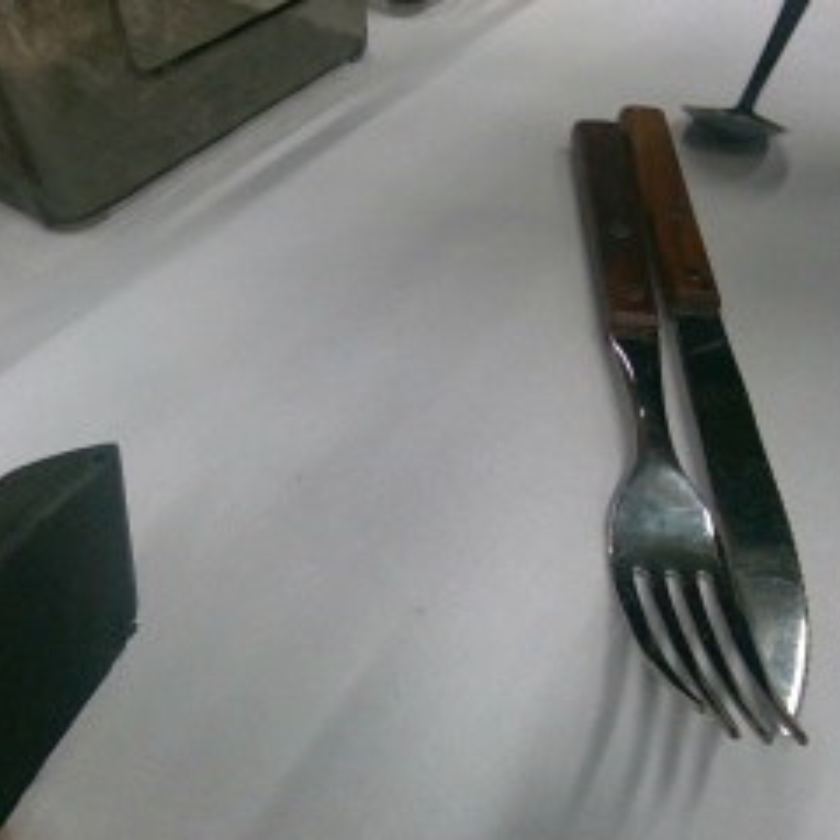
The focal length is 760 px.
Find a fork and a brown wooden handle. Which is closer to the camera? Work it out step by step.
Fork: at (670, 575), depth ≈ 15.0 cm
Brown wooden handle: at (600, 145), depth ≈ 24.1 cm
Compare the depths: 15.0 < 24.1
Closer to the camera: fork
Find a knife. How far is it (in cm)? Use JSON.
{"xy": [754, 530], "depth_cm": 15.5}
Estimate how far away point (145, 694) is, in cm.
13.5
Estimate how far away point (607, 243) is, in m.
0.209
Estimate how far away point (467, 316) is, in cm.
20.2
